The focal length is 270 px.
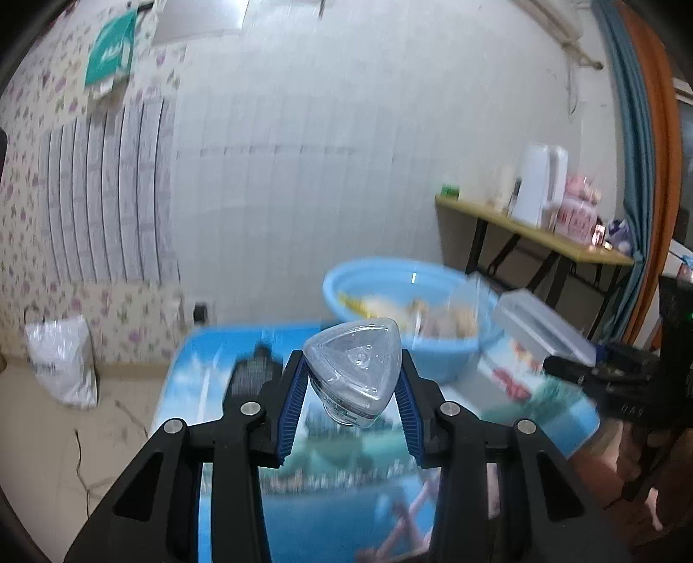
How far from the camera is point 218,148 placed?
24.31 inches

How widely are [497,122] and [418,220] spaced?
0.593 metres

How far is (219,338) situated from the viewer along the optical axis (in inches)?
14.46

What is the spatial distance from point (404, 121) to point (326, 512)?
3.144ft

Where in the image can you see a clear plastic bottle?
(353, 375)

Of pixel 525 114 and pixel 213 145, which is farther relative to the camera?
pixel 525 114

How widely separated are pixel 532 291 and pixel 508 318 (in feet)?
2.222

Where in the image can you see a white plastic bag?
(61, 360)

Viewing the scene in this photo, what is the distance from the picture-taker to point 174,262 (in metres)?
0.714

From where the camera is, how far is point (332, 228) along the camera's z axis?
0.838 metres

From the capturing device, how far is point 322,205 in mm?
792

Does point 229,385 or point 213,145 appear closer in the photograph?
point 229,385

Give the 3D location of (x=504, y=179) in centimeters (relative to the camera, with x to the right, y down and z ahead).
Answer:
(56.0, -39.5, 77.4)

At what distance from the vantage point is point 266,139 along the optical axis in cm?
65.1

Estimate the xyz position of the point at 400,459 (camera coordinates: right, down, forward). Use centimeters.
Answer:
(5.0, 16.4, 21.6)

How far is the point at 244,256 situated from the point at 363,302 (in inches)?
24.03

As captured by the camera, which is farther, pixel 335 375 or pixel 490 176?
pixel 490 176

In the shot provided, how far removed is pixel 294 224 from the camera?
793mm

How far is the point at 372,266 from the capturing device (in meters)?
0.446
